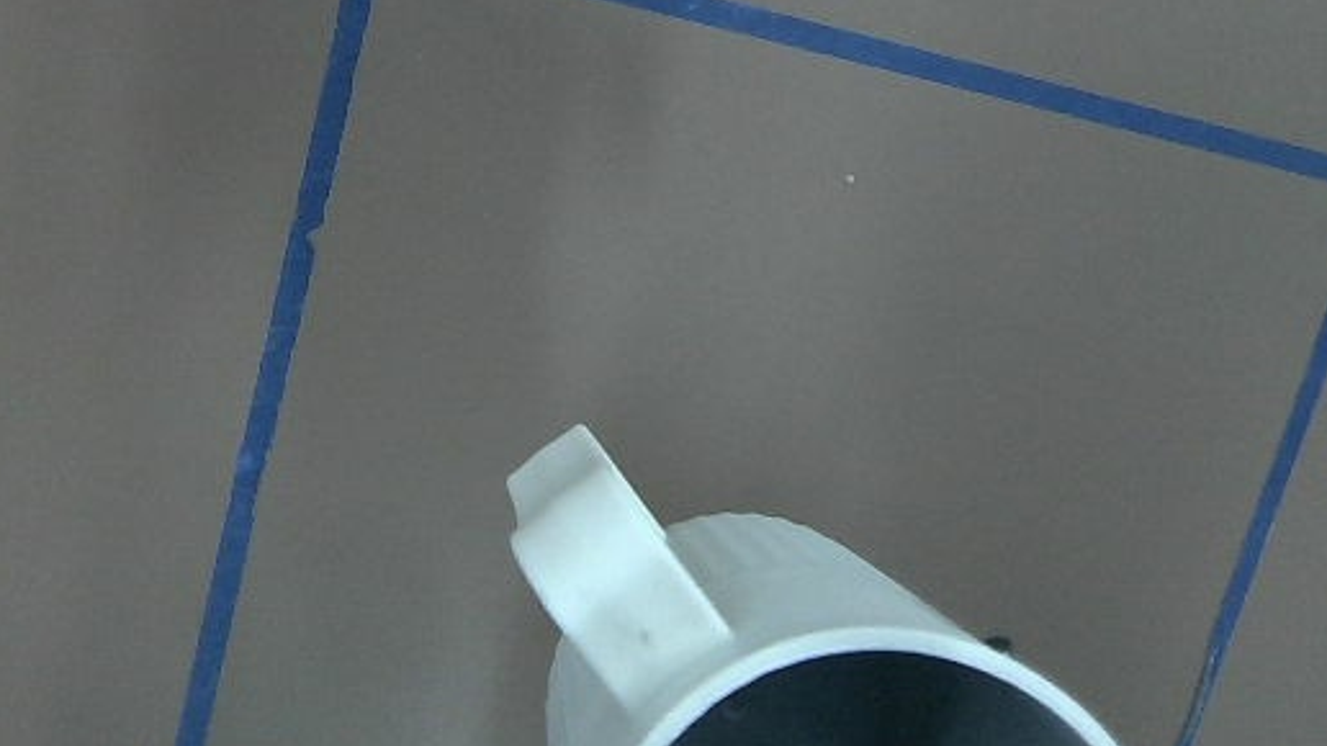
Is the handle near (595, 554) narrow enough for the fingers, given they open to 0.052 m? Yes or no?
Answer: Yes.
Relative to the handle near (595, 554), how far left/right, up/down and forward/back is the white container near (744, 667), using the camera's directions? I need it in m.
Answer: 0.019 m to the right, 0.006 m down, 0.028 m back.
